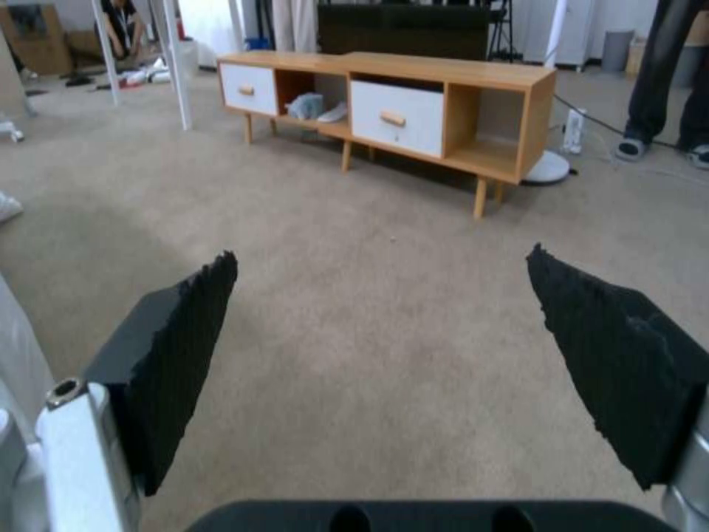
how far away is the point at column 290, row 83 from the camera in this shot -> 1.964 m.
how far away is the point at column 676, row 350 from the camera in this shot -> 0.076 m.
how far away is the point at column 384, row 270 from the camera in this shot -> 1.197 m.
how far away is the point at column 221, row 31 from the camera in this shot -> 3.975 m.
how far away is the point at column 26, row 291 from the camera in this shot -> 1.204 m.
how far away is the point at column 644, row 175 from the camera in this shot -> 1.658 m.
